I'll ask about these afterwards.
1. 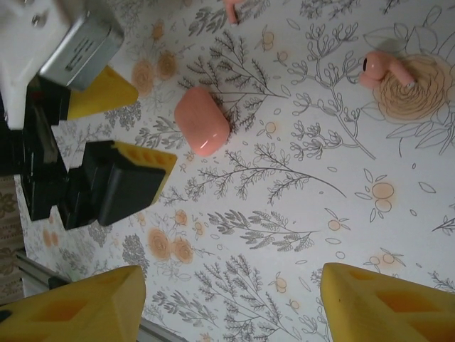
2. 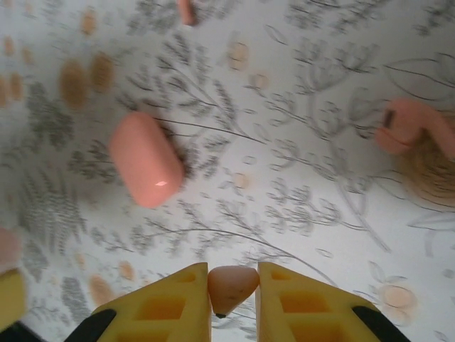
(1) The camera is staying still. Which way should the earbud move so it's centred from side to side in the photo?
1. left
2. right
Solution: 1
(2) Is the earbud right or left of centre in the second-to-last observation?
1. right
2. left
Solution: 1
